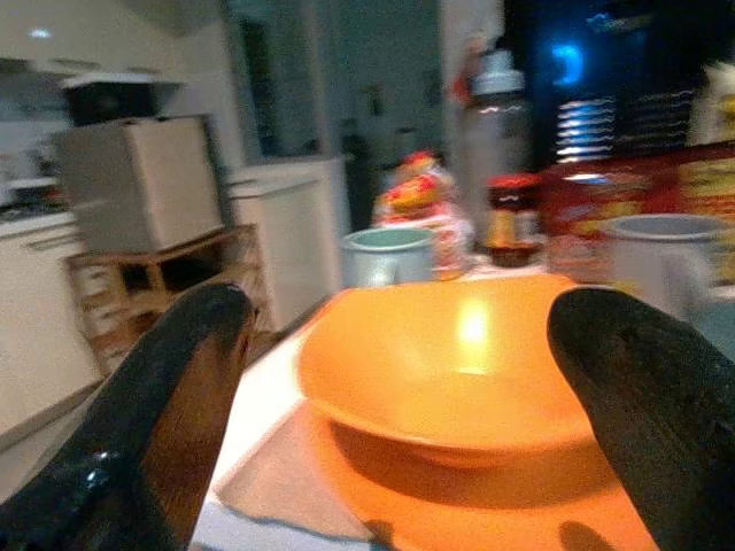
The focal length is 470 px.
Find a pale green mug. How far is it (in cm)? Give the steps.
Position in the image: (389, 254)
Opposite edges: (346, 259), (433, 254)
Apparent size = √((433 − 346)² + (259 − 254)²) = 87 px
Actual size ≈ 7.8 cm
Distance from the camera = focal length × actual size ÷ apparent size = 470 × 7.8 ÷ 87 = 42.1 cm
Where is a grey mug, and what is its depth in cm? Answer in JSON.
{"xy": [660, 260], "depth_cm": 33.7}
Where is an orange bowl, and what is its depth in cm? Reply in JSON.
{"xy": [455, 362], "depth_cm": 30.3}
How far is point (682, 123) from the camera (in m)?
0.569
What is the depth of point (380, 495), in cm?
21.1
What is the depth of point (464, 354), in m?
0.304
